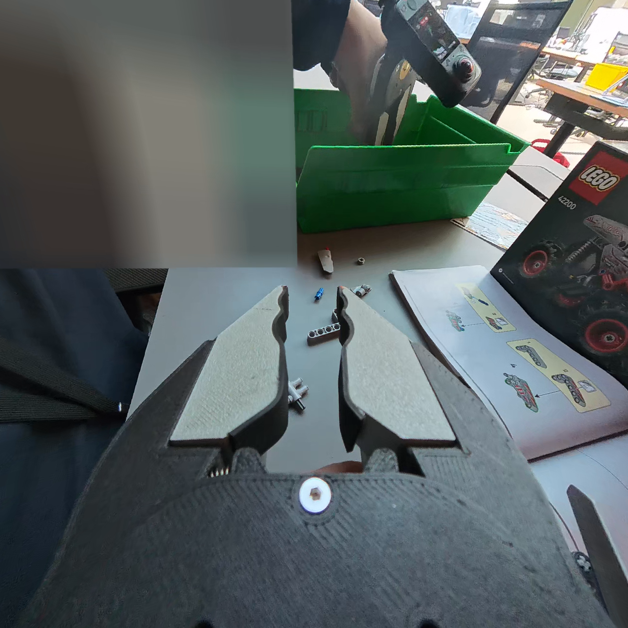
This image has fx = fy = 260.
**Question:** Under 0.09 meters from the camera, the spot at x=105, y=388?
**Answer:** no

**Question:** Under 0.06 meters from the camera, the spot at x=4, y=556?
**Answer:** no

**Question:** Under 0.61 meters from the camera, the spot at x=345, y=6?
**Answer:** yes

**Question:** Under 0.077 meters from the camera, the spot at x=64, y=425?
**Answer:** no

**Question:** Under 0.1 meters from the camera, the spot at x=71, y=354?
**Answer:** no

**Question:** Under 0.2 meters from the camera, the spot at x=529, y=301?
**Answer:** no

